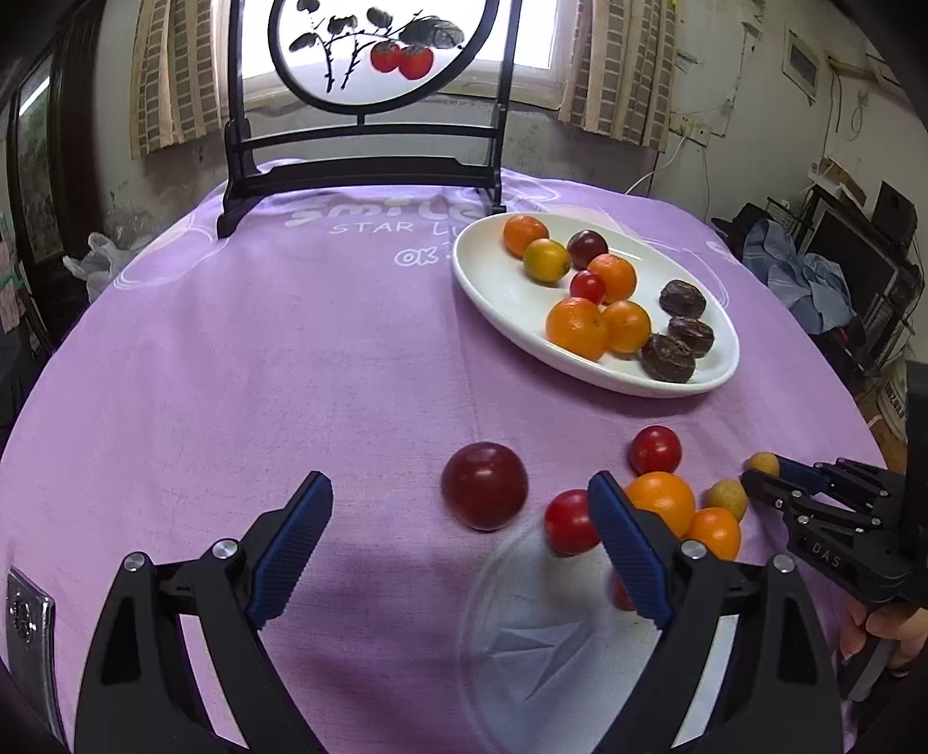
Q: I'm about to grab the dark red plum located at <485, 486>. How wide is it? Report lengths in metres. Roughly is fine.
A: 0.04 m.
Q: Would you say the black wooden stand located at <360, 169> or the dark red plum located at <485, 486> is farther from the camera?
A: The black wooden stand.
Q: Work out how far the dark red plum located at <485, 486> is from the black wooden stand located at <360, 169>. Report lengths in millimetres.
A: 422 mm.
